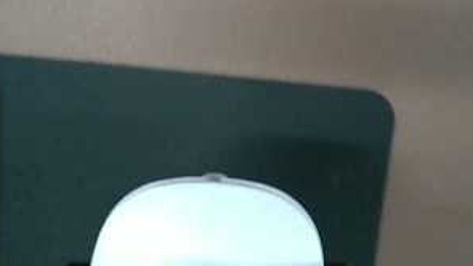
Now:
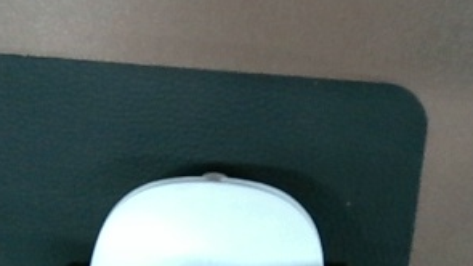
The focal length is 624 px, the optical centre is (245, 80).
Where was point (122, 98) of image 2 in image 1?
[169, 96]
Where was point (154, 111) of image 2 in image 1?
[193, 106]
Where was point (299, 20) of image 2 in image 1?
[301, 41]
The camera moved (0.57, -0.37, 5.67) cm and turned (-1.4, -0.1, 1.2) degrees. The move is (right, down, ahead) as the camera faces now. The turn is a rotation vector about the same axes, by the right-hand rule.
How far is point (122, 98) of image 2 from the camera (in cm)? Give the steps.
Same point in image 1: (169, 96)
Lens distortion: small
Without the rotation = (169, 96) rotated by (1.4, 0.1, -1.2) degrees = (170, 82)
Disparity in x = 170 - 122 = 48 px
Pixels from centre = 170 - 245 = -75 px
Depth = (focal length * move right - pixels from centre * move ahead) / disparity = (624 * 0.57 - (-75) * 5.67) / 48 = (355.68 - (-425.25)) / 48 = 780.93 / 48 = 16.3 cm
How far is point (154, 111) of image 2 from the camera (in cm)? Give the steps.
Same point in image 1: (193, 106)
Lens distortion: small
Without the rotation = (193, 106) rotated by (1.4, 0.1, -1.2) degrees = (195, 92)
Disparity in x = 195 - 154 = 41 px
Pixels from centre = 195 - 245 = -50 px
Depth = (focal length * move right - pixels from centre * move ahead) / disparity = (624 * 0.57 - (-50) * 5.67) / 41 = (355.68 - (-283.5)) / 41 = 639.18 / 41 = 15.6 cm
